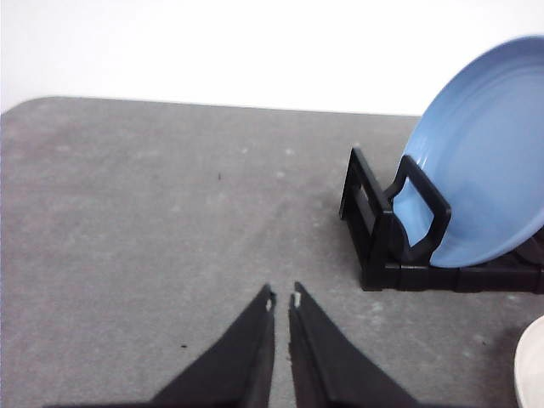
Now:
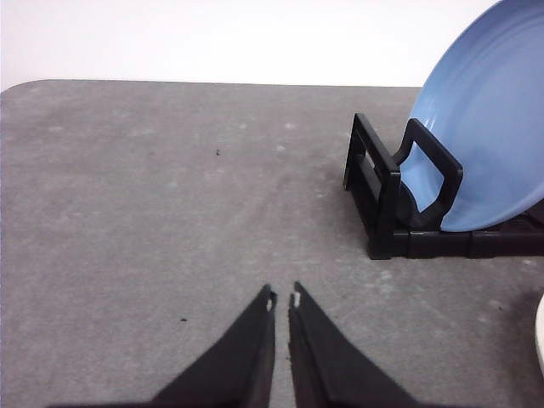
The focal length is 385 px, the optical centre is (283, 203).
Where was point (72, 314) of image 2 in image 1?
[78, 338]
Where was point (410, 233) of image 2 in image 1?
[400, 267]
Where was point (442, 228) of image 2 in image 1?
[431, 263]
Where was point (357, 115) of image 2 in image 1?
[354, 149]
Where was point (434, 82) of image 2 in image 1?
[428, 120]
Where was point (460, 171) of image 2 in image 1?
[448, 211]
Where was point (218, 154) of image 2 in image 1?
[220, 178]
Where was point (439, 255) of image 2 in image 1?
[428, 288]
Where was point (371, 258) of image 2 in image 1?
[364, 289]
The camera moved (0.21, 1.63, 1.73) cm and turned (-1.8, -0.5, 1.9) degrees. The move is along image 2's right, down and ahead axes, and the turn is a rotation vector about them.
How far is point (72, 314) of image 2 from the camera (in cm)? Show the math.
Same point in image 1: (78, 338)
Lens distortion: small
With the camera's turn undone = (78, 338) rotated by (1.8, 0.5, -1.9) degrees = (89, 331)
Disparity in x = 89 - 72 = 17 px
Pixels from centre = 89 - 283 = -194 px
Depth = (focal length * move right - pixels from centre * move ahead) / disparity = (385 * 0.21 - (-194) * 1.73) / 17 = (80.85 - (-335.62)) / 17 = 416.47 / 17 = 24.5 cm
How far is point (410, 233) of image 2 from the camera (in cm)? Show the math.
Same point in image 1: (400, 267)
Lens distortion: small
With the camera's turn undone = (400, 267) rotated by (1.8, 0.5, -1.9) degrees = (405, 251)
Disparity in y = 251 - 233 = 18 px
Pixels from centre = 251 - 203 = 48 px
Depth = (focal length * move down - pixels from centre * move ahead) / disparity = (385 * 1.63 - 48 * 1.73) / 18 = (627.55 - 83.04) / 18 = 544.51 / 18 = 30.3 cm
